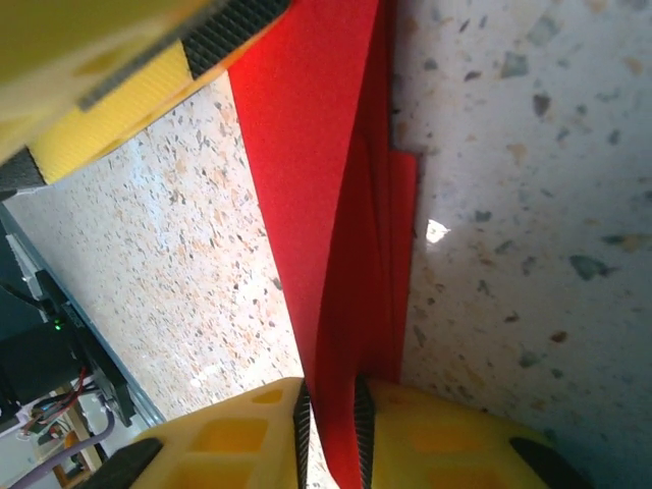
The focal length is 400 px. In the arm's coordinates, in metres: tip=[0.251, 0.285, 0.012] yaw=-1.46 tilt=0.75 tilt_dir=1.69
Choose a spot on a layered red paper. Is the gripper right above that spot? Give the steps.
Layered red paper: pixel (311, 86)
Going straight down, the gripper lands at: (333, 396)
Offset right in the picture ≈ -0.007 m
Offset up in the picture ≈ 0.067 m
Picture right, in the arm's axes = (cos(yaw), sin(yaw)) = (cos(-1.46), sin(-1.46)) = (0.111, -0.994)
Picture up, in the arm's axes = (-sin(yaw), cos(yaw)) = (0.994, 0.111)
Move = offset right × picture right + offset up × picture up = -0.007 × (0.111, -0.994) + 0.067 × (0.994, 0.111) = (0.066, 0.014) m
Goal = tip + move = (0.251, 0.285) + (0.066, 0.014) = (0.317, 0.299) m
Distance to move = √(0.066² + 0.014²) = 0.067 m
Lined up (within 0.02 m)? 0.067 ≥ 0.02, so no
